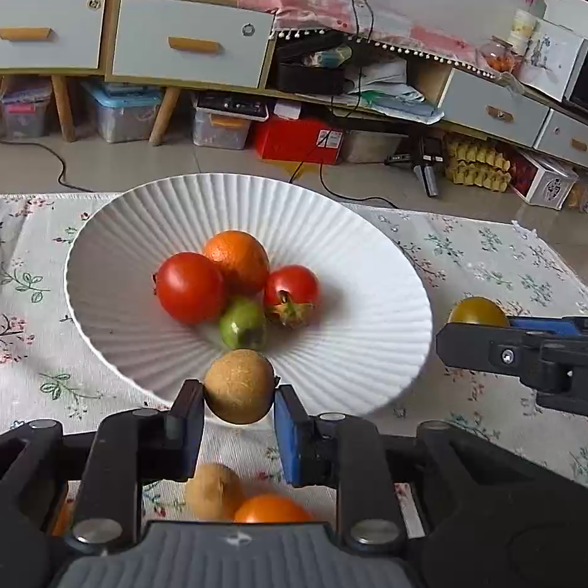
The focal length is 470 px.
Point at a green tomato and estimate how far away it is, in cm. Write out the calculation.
Location: (243, 322)
Edges: (219, 323), (266, 323)
Span in the image = 266 - 219 = 47 px
Physical span ≈ 2.5 cm
Depth = focal length · physical span / span in the image = 470 · 2.5 / 47 = 25.0 cm
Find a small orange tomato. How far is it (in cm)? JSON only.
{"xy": [263, 507], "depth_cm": 18.1}
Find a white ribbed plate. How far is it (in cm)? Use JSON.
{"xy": [365, 344], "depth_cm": 26.0}
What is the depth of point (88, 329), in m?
0.215
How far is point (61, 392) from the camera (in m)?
0.226
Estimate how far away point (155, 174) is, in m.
1.078
